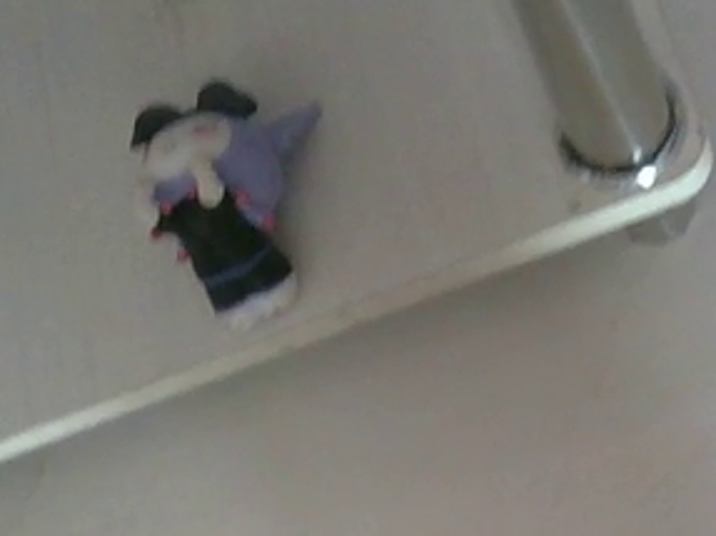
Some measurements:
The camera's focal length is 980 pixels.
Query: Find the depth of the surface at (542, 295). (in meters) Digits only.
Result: 0.302
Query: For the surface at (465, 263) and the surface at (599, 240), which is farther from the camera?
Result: surface at (599, 240)
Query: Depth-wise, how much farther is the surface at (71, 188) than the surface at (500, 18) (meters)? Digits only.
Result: 0.049
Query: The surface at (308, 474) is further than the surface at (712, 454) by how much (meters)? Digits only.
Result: 0.054
